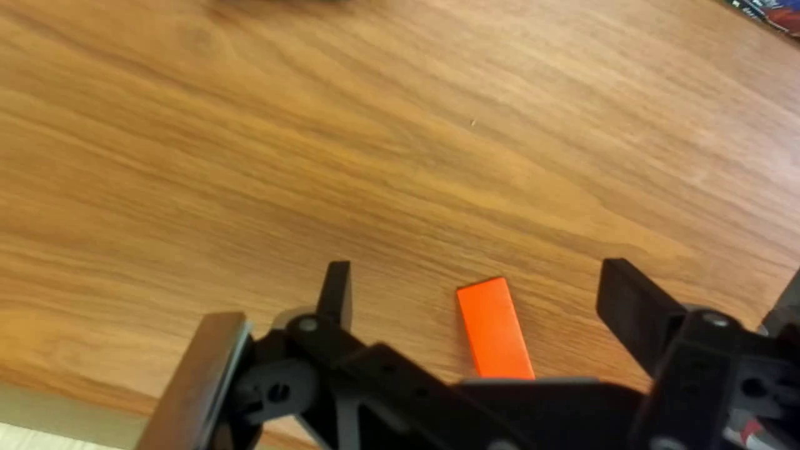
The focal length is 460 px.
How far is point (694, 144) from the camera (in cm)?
26.1
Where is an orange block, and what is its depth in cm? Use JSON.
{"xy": [495, 332], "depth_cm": 28.2}
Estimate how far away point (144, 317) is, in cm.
26.4
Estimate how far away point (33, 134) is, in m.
0.23
